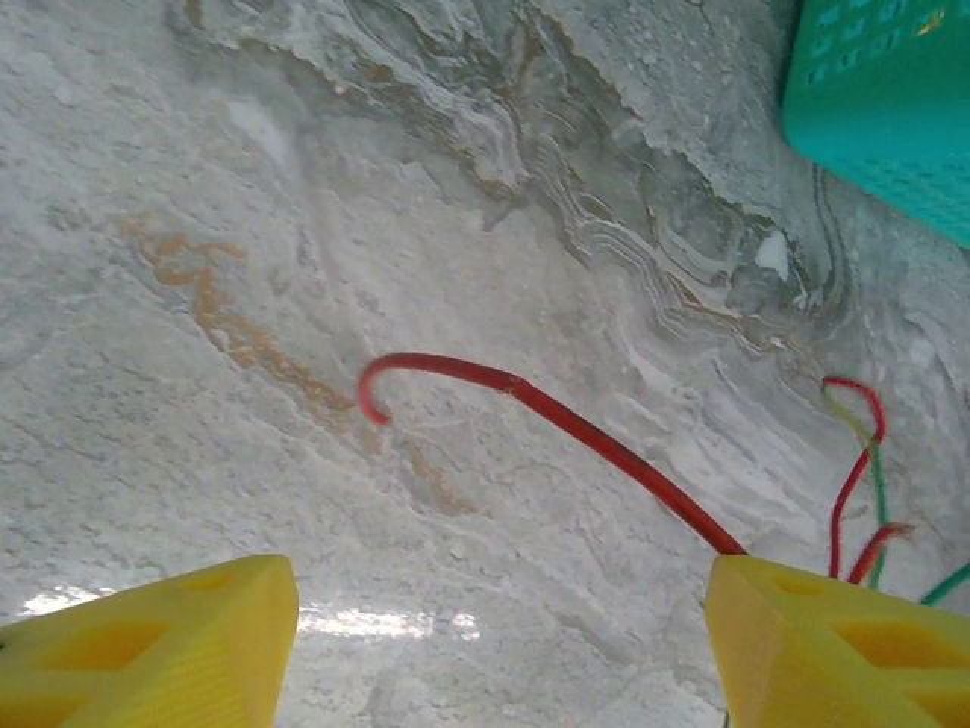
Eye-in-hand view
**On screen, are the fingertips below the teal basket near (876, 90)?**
Yes.

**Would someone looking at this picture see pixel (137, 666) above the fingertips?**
No.

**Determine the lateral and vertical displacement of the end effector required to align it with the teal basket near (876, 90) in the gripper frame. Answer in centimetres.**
Right by 12.5 centimetres, up by 7.0 centimetres.

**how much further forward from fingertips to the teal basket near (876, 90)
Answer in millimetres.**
About 149 millimetres.

